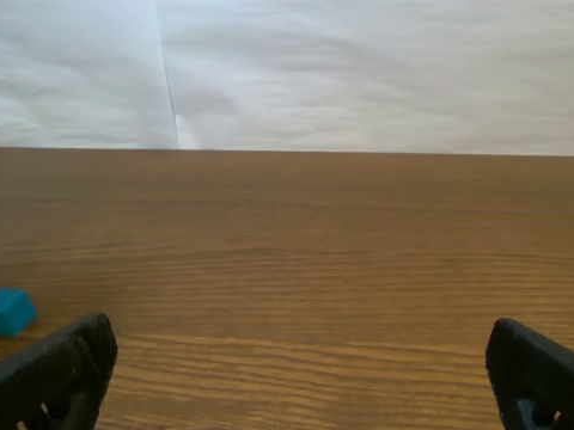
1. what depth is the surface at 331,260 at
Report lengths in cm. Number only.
40.0
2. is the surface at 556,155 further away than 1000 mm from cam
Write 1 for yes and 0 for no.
0
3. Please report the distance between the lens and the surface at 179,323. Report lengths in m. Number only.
0.335
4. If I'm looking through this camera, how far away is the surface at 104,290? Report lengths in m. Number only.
0.371
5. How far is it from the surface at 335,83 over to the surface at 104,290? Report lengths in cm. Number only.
41.2
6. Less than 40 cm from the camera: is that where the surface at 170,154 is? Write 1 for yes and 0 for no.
0
